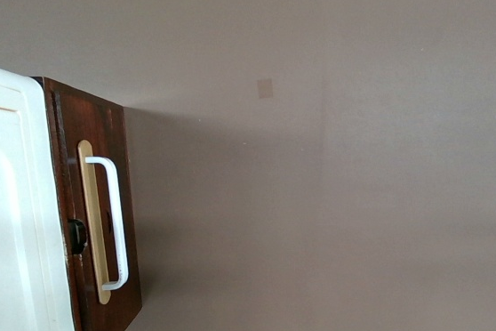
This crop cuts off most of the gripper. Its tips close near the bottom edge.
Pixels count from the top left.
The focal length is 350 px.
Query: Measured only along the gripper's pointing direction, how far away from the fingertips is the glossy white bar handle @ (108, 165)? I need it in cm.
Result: Around 27.4 centimeters to go.
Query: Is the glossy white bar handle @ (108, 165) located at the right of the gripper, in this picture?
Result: Nope
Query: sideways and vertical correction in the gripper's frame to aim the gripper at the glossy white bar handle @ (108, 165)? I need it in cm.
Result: It's 18.2 centimeters left and 7.1 centimeters up in the gripper's frame.
